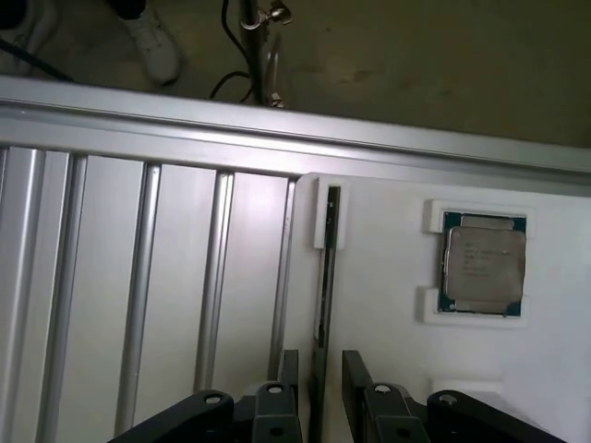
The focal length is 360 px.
depth of pixel 163,262 - 20 cm
depth to pixel 149,200 - 20 cm
pixel 304,18 → pixel 192,233 length - 108 cm
depth reading for pixel 192,233 - 20 cm
dist pixel 149,200 to pixel 163,262 - 3 cm
depth of pixel 545,217 - 20 cm
